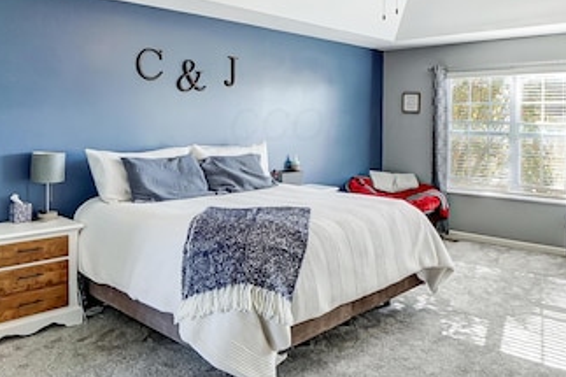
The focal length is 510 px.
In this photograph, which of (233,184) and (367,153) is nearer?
(233,184)

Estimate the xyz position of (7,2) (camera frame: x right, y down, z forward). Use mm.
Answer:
(-1946, -1347, 3782)

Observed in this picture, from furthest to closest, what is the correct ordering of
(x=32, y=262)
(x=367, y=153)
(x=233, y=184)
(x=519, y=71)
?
1. (x=367, y=153)
2. (x=519, y=71)
3. (x=233, y=184)
4. (x=32, y=262)

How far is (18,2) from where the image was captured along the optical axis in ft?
12.5

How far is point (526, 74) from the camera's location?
544 centimetres

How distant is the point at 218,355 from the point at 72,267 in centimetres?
154

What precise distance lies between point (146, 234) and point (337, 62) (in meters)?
3.74

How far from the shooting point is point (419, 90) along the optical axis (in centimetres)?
644

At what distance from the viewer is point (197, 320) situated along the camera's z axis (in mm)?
2848

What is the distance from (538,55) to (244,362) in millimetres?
4564

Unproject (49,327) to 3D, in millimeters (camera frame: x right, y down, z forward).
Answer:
(-1525, 890, 3784)

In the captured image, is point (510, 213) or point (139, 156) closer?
point (139, 156)

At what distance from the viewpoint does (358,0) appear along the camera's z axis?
5.14 m

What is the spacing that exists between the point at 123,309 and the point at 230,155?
1782 millimetres

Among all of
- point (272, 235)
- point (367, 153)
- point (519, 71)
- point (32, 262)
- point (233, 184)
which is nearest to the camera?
point (272, 235)

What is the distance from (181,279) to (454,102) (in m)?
4.45

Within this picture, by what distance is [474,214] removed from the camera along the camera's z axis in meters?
6.07

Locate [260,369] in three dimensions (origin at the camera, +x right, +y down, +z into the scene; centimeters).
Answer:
(-9, 87, 270)

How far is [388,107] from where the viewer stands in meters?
6.84

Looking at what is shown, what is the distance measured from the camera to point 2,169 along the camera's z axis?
392cm

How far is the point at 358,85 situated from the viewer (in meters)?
6.56

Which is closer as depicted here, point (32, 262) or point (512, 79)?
point (32, 262)

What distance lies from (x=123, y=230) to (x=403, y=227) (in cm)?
189
